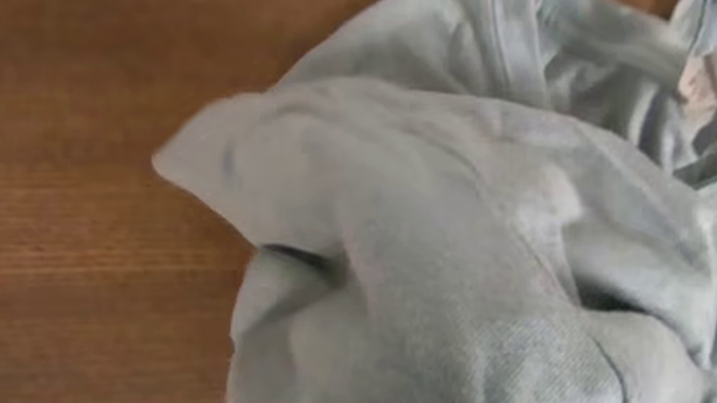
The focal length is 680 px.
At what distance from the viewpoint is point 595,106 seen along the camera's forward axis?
24.0 centimetres

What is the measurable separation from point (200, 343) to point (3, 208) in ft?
0.276

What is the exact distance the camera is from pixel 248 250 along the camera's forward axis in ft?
0.832

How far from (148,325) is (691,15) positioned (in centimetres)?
22.5

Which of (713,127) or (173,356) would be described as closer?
(713,127)

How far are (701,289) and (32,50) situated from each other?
24.9 centimetres

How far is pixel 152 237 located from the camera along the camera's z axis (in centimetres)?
25.6

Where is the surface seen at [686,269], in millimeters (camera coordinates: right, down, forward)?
(106, 22, 205)

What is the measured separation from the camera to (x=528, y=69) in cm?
23.7

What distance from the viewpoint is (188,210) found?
0.256 metres

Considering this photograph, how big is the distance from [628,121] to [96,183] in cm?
19.2

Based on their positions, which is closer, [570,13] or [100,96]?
[570,13]

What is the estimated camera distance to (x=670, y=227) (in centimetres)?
20.7

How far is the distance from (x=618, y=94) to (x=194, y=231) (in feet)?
0.532

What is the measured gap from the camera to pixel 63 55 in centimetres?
26.4

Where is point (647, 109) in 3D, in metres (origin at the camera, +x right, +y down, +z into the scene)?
(0.105, -0.034, 0.233)

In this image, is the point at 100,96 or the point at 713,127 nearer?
the point at 713,127

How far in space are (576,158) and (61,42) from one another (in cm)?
18.9

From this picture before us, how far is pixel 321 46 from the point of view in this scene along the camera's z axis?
0.805 ft

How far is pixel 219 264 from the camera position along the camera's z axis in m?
0.254

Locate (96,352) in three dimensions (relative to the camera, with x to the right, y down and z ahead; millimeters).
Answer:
(-90, 53, 255)
